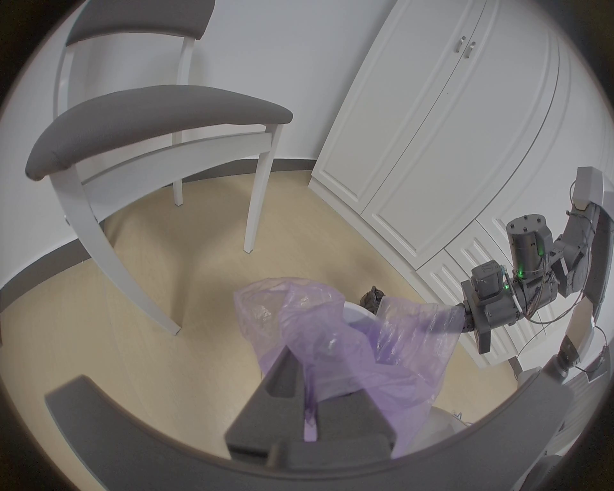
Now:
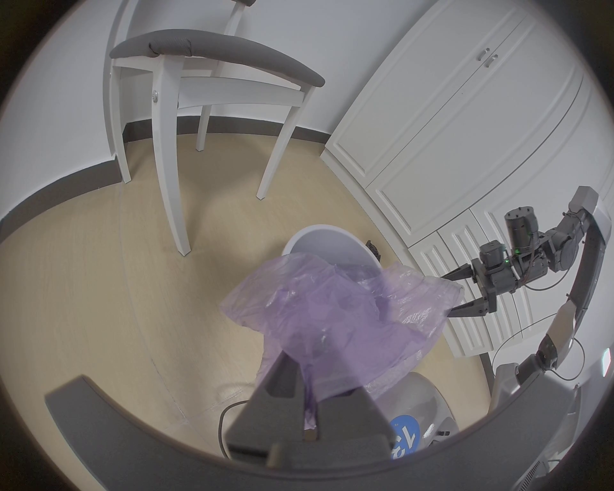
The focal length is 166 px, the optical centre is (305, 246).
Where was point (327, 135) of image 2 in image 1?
[312, 161]
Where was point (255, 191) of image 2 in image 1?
[241, 245]
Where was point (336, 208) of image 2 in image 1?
[332, 243]
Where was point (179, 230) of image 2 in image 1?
[161, 320]
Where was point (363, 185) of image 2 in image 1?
[358, 211]
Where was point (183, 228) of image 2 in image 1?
[164, 317]
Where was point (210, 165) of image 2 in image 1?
[191, 220]
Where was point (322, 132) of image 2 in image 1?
[307, 159]
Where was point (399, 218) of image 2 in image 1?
[401, 240]
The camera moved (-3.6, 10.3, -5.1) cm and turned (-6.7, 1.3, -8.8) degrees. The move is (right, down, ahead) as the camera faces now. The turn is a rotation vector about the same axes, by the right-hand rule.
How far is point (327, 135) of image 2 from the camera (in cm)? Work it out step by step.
In image 1: (312, 161)
Lens distortion: too large to triangulate
Depth by eye: about 116.1 cm
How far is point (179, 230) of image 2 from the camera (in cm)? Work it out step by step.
In image 1: (161, 320)
Lens distortion: too large to triangulate
Depth by eye: about 29.7 cm
